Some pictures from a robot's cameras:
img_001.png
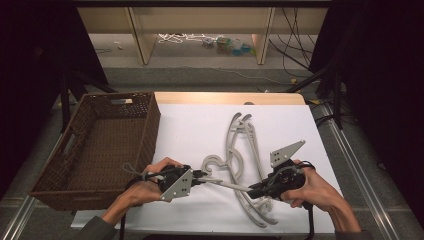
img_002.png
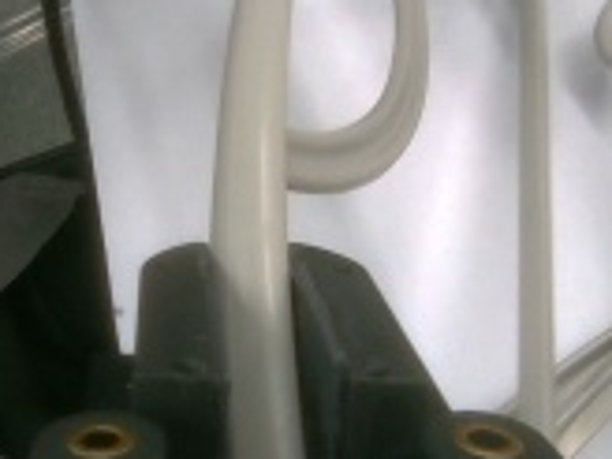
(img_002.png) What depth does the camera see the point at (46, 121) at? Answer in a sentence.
The estimated depth of the point at (46, 121) from the camera is 124.0 centimetres.
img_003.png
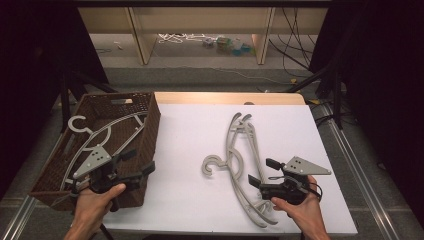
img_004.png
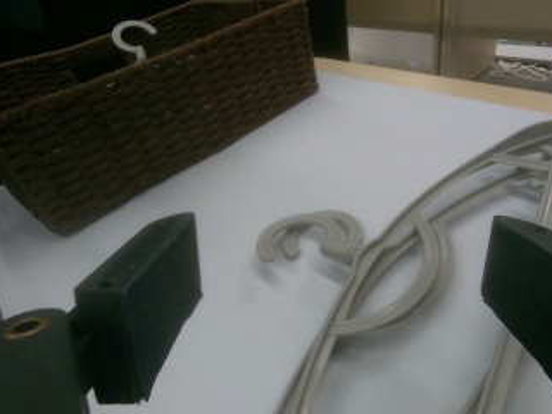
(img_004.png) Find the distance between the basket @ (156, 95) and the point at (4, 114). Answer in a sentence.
As the crow flies, the basket @ (156, 95) to the point at (4, 114) is 12.5 centimetres.
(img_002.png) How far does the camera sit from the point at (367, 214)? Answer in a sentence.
The estimated depth of the point at (367, 214) from the camera is 25.9 centimetres.
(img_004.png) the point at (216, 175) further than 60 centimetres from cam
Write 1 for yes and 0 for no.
0
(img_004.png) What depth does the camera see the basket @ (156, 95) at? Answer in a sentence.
The distance between the lens and the basket @ (156, 95) is 38.6 centimetres.
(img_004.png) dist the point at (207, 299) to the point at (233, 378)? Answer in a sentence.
Measured point to point, the point at (207, 299) and the point at (233, 378) are 6.8 centimetres apart.
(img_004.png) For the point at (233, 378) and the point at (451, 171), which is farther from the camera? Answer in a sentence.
Seen from the camera, of the point at (233, 378) and the point at (451, 171) the further one is the point at (451, 171).
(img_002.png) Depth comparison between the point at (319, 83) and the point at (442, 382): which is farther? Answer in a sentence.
For the point at (319, 83) versus the point at (442, 382), the deeper object is the point at (319, 83).
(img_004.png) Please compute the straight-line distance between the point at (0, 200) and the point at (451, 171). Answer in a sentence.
The distance separating the point at (0, 200) and the point at (451, 171) is roughly 49.0 centimetres.
